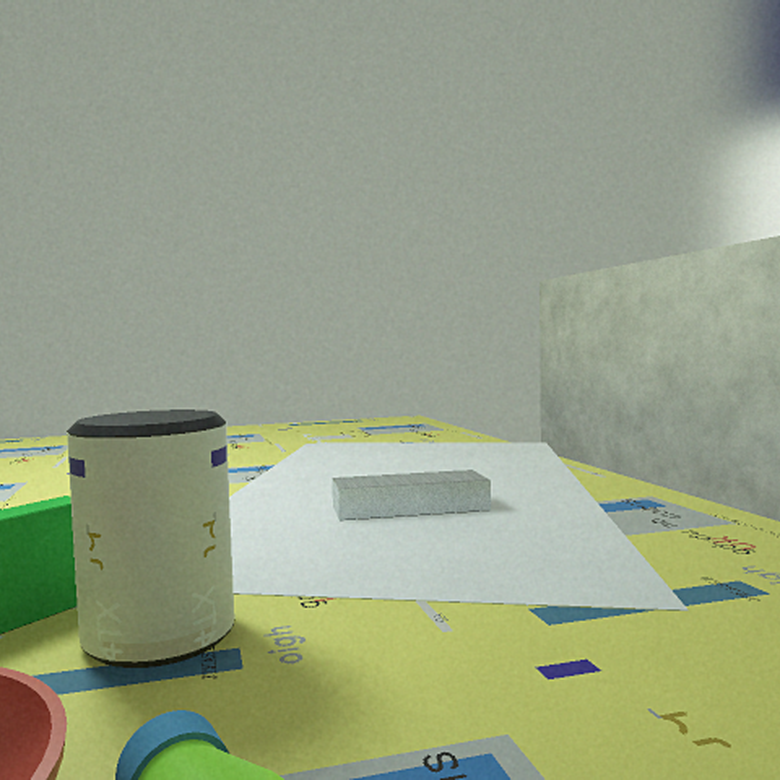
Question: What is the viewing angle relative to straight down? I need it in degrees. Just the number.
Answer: 86

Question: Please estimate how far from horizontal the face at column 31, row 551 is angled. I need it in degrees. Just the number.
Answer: 90

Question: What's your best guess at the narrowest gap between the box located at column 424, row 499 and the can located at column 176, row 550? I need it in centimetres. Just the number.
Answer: 18.1

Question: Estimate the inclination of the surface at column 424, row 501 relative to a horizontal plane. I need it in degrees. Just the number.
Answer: 90

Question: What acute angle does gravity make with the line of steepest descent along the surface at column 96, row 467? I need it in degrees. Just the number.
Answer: 0

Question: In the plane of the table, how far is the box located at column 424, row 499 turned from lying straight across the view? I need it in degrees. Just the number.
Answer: 12

